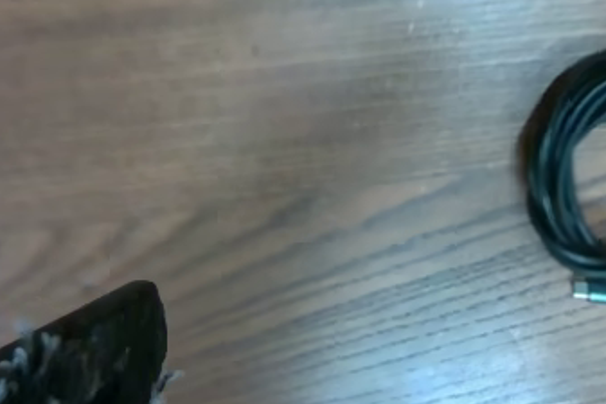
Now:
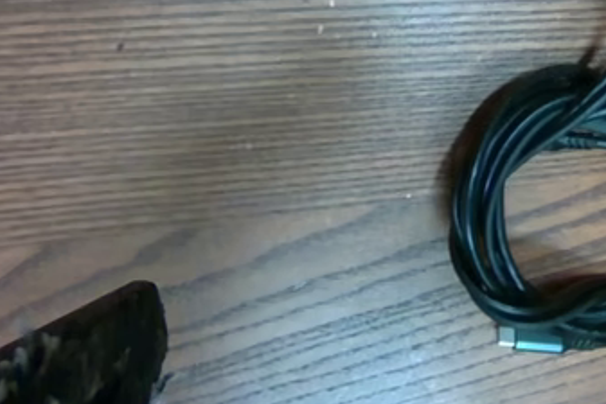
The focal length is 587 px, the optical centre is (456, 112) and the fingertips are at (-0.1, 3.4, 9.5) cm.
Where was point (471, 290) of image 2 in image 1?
[548, 246]
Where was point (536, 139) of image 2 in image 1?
[597, 112]
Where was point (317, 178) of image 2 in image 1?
[412, 153]
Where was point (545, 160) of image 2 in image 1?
out of view
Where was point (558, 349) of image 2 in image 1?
out of view
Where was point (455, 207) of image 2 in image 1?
[531, 174]
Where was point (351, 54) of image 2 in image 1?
[437, 47]
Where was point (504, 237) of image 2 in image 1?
[575, 201]
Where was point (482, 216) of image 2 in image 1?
[554, 182]
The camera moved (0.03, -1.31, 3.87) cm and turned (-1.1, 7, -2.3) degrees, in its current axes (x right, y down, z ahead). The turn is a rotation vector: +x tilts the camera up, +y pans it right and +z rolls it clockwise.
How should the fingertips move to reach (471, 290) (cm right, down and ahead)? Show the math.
In image 1: (548, 246)
Lens distortion: small
Without the rotation = (548, 246) rotated by (1.1, -7, 2.3) degrees = (470, 235)
Shift in y = 235 - 290 = -55 px
Pixels from centre = 235 - 112 = 123 px
Depth = (focal length · move down - pixels from centre · move ahead) / shift = (587 · (-1.31) - 123 · 3.87) / (-55) = (-768.97 - 476.01) / (-55) = -1244.98 / (-55) = 22.6 cm
Right of the camera = (x - centre x) · depth / focal length = (471 - 456) · 22.6 / 587 = 0.6 cm
Down from the camera = (y - centre y) · depth / focal length = (290 - 112) · 22.6 / 587 = 6.9 cm
Offset = (right, down, depth) - fingertips = (0.6, 6.9, 22.6) - (-0.1, 3.4, 9.5) = (0.7, 3.5, 13.1) cm
Between the fingers? no
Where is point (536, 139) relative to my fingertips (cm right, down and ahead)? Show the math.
In image 1: (597, 112)
Lens distortion: small
Without the rotation = (597, 112) rotated by (1.1, -7, 2.3) degrees = (523, 105)
Shift in y = 105 - 139 = -34 px
Pixels from centre = 105 - 112 = -7 px
Depth = (focal length · move down - pixels from centre · move ahead) / shift = (587 · (-1.31) - (-7) · 3.87) / (-34) = (-768.97 - (-27.09)) / (-34) = -741.88 / (-34) = 21.8 cm
Right of the camera = (x - centre x) · depth / focal length = (536 - 456) · 21.8 / 587 = 3.0 cm
Down from the camera = (y - centre y) · depth / focal length = (139 - 112) · 21.8 / 587 = 1.0 cm
Offset = (right, down, depth) - fingertips = (3.0, 1.0, 21.8) - (-0.1, 3.4, 9.5) = (3.1, -2.4, 12.3) cm
Between the fingers? no
